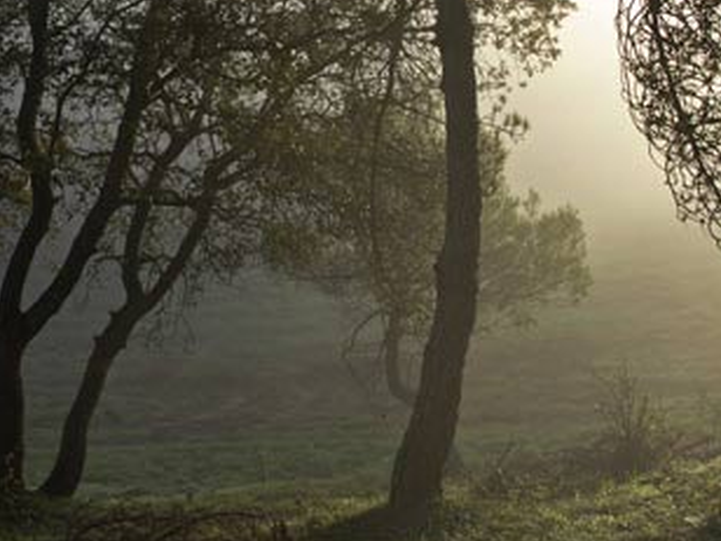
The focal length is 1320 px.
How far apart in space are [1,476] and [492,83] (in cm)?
1049

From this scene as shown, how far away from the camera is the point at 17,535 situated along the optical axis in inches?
658

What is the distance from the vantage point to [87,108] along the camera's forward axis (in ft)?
69.7

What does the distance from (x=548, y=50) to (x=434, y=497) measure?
831 centimetres

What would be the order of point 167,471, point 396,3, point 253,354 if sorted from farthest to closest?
point 253,354
point 167,471
point 396,3

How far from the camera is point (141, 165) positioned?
22346mm

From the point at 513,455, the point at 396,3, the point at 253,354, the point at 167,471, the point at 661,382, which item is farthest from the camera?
the point at 253,354

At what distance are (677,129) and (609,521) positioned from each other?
5269 mm

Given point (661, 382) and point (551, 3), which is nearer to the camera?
point (551, 3)

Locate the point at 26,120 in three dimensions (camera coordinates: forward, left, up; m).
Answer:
(19.68, 5.10, 2.29)

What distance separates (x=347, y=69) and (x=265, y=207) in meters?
3.56

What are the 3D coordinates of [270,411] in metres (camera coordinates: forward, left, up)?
(61.20, 4.21, -6.43)

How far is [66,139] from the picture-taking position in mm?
20954

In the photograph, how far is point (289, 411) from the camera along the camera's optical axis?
61.0m

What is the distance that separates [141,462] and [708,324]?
3706 centimetres

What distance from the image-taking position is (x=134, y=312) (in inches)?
879

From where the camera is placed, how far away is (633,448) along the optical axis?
1021 inches

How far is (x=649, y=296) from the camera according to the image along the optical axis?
81.1m

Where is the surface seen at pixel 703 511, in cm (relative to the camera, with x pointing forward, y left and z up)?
(1582, -382, -270)

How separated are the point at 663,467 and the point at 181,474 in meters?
25.4

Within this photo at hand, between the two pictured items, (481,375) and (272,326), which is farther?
(272,326)

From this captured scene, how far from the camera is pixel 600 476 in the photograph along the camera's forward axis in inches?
893

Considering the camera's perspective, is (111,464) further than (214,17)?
Yes
